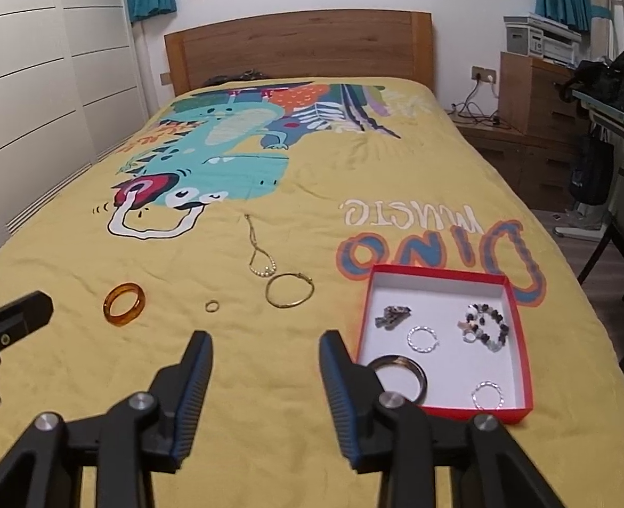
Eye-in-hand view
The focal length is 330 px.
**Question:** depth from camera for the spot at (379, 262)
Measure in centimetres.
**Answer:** 49.8

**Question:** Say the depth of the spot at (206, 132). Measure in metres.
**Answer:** 1.137

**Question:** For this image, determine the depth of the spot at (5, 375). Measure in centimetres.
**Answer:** 31.4

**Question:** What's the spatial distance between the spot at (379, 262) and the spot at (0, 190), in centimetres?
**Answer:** 137.7

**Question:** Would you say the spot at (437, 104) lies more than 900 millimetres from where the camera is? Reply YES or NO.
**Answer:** YES.

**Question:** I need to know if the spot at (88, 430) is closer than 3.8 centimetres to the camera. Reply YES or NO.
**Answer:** NO.

